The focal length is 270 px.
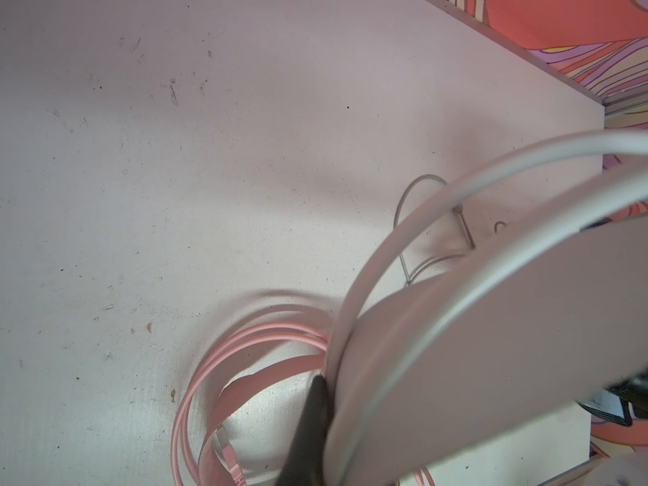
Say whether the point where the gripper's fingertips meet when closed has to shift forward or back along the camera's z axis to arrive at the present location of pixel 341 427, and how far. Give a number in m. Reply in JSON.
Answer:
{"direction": "back", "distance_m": 0.028}

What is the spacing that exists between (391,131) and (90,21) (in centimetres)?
30.8

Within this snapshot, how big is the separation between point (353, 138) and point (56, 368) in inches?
13.51

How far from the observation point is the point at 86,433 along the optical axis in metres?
0.23

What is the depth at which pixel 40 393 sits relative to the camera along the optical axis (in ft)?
0.73

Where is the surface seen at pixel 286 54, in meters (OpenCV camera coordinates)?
(-0.040, -0.192, 0.293)

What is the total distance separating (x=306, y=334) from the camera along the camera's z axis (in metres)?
0.30

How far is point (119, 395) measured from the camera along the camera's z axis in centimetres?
24.2

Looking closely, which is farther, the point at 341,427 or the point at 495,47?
the point at 495,47

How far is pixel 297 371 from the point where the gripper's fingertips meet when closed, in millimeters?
171

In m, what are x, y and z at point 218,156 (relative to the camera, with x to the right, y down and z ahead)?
(-0.103, -0.080, 0.268)

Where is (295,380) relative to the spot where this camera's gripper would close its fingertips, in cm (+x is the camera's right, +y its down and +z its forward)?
(-3.3, 9.3, 20.9)

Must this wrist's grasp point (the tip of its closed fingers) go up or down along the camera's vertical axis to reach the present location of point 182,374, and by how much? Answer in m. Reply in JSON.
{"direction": "down", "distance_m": 0.066}

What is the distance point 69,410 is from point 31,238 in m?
0.13

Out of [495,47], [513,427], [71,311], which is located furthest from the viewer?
[495,47]

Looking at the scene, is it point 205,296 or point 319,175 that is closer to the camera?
point 205,296

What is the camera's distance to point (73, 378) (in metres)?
0.23

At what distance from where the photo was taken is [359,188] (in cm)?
33.1

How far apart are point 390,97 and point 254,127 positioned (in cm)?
18.3

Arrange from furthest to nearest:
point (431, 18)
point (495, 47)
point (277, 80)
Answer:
point (495, 47), point (431, 18), point (277, 80)

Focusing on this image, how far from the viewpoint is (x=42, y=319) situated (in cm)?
22.1

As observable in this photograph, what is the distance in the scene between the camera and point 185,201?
258mm

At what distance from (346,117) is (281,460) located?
369mm

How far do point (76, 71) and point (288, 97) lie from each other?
0.585ft

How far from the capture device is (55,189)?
0.22m

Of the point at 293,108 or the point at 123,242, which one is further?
the point at 293,108

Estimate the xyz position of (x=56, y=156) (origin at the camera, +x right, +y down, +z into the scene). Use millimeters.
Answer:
(-213, -65, 221)
